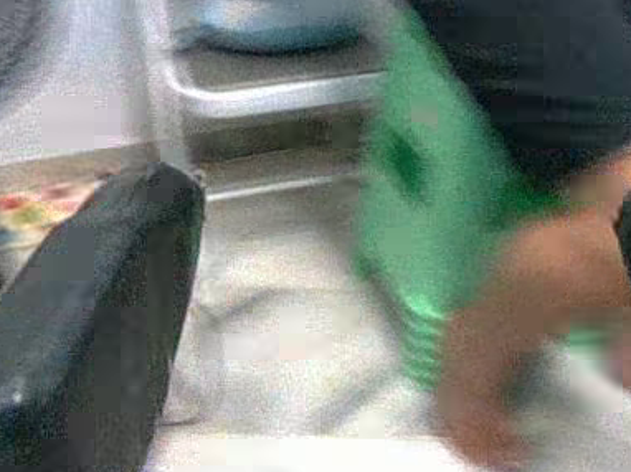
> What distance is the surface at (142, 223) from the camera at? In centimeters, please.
7.7
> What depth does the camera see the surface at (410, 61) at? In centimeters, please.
85.3
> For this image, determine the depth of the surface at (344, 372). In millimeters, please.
1027
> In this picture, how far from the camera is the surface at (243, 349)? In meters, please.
1.053
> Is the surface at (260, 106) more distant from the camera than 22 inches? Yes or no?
Yes
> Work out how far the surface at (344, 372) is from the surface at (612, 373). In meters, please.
0.404
